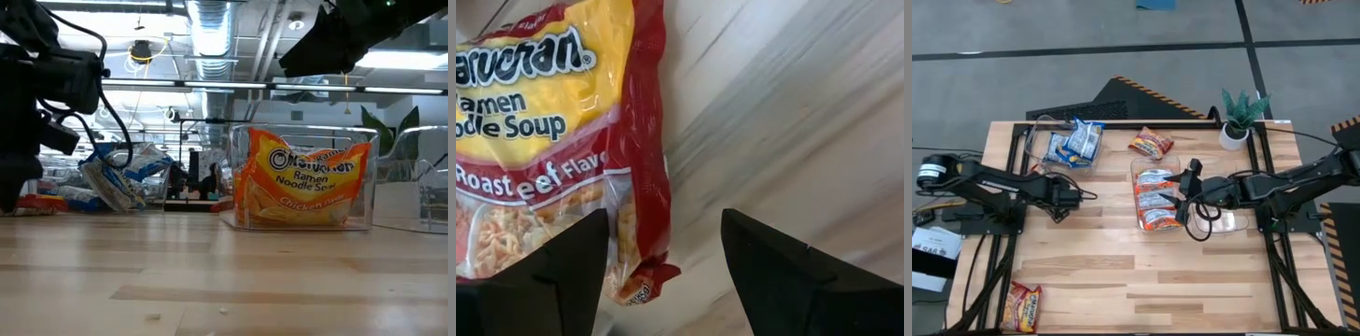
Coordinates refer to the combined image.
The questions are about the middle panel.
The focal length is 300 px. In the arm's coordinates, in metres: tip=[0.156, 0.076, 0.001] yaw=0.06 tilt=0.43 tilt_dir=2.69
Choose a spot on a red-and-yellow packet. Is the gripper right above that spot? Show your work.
Red-and-yellow packet: at (536, 140)
Going straight down, the gripper lands at: (664, 223)
Offset right in the picture ≈ -0.043 m
Offset up in the picture ≈ 0.031 m
Picture right, in the arm's axes = (cos(yaw), sin(yaw)) = (cos(0.06), sin(0.06)) = (0.998, 0.060)
Picture up, in the arm's axes = (-sin(yaw), cos(yaw)) = (-0.060, 0.998)
Move = offset right * picture right + offset up * picture up = -0.043 * (0.998, 0.060) + 0.031 * (-0.060, 0.998) = (-0.045, 0.028) m
Goal = tip + move = (0.156, 0.076) + (-0.045, 0.028) = (0.111, 0.104) m
Length of the move = sqrt((-0.045)^2 + 0.028^2) = 0.053 m
Lined up (within 0.02 m)? 0.053 >= 0.02, so no
